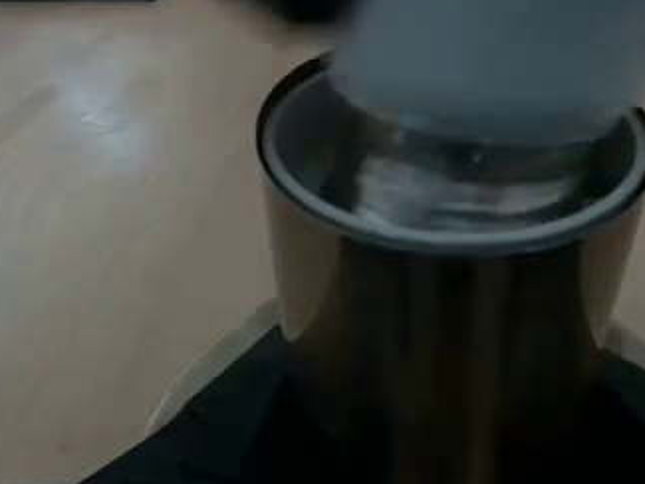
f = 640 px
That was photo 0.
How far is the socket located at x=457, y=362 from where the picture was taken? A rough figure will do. 6 cm
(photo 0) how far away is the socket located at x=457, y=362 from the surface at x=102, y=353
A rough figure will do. 11 cm
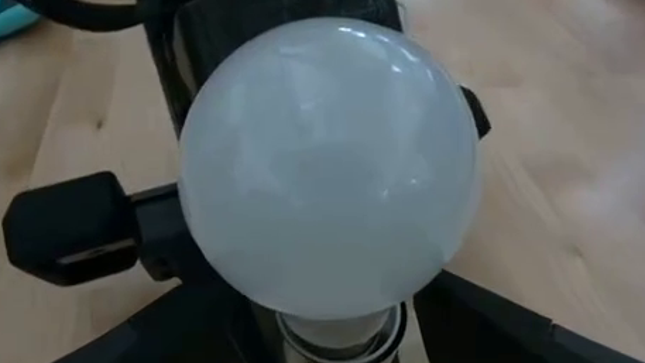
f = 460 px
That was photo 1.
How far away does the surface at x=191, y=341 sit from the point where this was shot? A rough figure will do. 7 cm
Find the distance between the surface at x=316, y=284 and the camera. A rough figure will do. 8 cm
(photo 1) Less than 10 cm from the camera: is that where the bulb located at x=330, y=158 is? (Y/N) Y
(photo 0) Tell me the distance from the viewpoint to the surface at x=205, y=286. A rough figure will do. 17 cm
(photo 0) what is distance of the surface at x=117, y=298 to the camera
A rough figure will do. 17 cm
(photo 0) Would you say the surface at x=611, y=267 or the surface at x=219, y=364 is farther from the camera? The surface at x=219, y=364
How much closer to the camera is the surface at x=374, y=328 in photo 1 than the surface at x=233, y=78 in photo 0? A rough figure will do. 14 cm
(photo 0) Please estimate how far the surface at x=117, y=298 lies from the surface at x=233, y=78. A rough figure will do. 13 cm
